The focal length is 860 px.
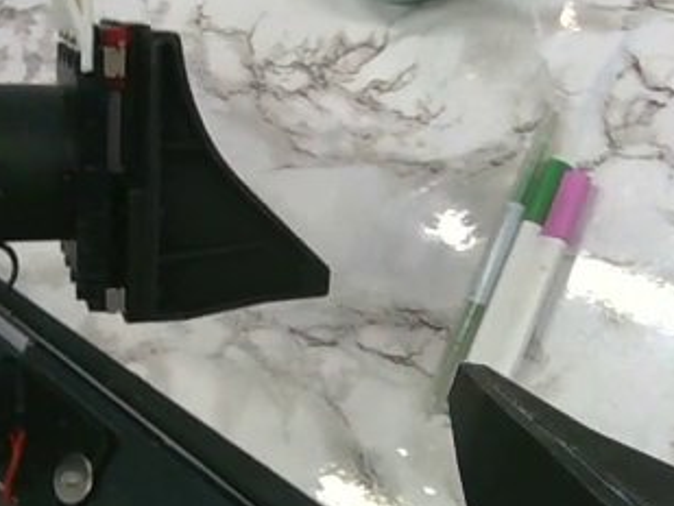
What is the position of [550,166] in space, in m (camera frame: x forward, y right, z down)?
(0.390, 0.093, -0.038)

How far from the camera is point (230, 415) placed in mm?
448

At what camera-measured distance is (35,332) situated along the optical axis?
542 mm

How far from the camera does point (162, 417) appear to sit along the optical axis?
0.470m

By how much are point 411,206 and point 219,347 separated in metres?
0.130

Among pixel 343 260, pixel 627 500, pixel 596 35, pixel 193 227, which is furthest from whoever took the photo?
pixel 343 260

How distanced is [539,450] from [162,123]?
0.205 metres

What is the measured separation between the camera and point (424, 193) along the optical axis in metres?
0.428

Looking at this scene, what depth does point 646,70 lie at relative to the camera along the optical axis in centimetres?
39.0

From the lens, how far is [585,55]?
1.331 feet

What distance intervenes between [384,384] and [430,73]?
16.0cm

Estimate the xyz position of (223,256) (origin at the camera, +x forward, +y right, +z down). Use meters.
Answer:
(0.311, -0.042, 0.001)

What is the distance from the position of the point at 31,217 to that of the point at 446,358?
202 millimetres

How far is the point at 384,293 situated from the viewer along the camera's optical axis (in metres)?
0.423

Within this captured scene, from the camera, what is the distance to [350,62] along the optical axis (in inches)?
18.62

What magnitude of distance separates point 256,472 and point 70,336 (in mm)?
168

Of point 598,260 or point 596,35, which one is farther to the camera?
point 596,35

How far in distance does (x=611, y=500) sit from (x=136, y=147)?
0.219m

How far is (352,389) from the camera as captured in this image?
417 millimetres

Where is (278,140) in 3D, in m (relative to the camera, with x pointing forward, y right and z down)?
(0.483, -0.034, -0.063)

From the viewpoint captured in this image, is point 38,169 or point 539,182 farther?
point 539,182

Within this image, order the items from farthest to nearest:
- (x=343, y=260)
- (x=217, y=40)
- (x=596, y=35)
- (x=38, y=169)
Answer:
1. (x=217, y=40)
2. (x=343, y=260)
3. (x=596, y=35)
4. (x=38, y=169)

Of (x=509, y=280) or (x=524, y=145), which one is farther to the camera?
(x=524, y=145)
